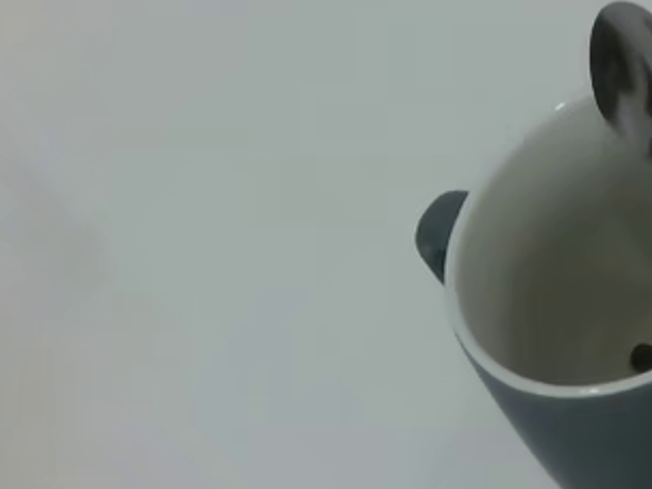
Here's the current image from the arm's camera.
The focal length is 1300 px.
Give me the range from the camera to the spot at pixel 509,191.
27.0 centimeters
Quick one: depth of the spot at pixel 608,316?
28.8 centimeters
Which of these is closer to the viewer: the spot at pixel 582,252 or the spot at pixel 176,50?
the spot at pixel 582,252
How far does the camera sit from the spot at pixel 348,481?
37.3 centimeters
Report the depth value at the spot at pixel 157,451.
43.3 centimeters
